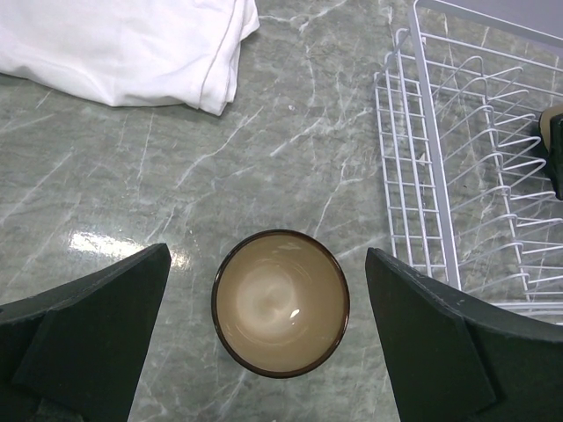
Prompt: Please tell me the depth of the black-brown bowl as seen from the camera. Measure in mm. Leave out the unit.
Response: 322

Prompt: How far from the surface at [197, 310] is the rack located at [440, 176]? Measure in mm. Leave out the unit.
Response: 236

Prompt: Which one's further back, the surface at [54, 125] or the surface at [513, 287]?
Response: surface at [513, 287]

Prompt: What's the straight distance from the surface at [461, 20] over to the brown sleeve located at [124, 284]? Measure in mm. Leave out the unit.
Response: No brown sleeve in view.

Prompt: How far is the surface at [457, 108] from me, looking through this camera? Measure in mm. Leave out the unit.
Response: 473

